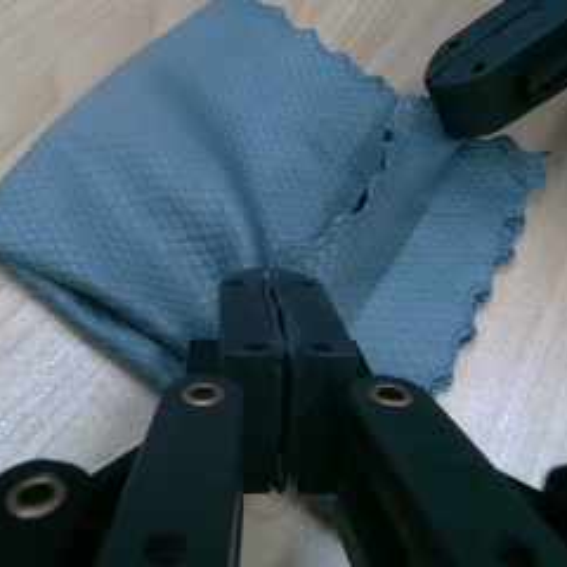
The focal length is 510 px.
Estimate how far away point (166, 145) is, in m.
0.130
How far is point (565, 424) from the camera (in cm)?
11.9
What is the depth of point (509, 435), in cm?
11.7
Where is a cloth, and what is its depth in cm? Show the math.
Pixel: (209, 178)
Edges: (65, 115), (472, 335)
Apparent size = sqrt((472 - 65)^2 + (335 - 115)^2) = 463 px
True size: about 11.5 cm
Depth = focal length * true size / apparent size = 510 * 11.5 / 463 = 12.7 cm
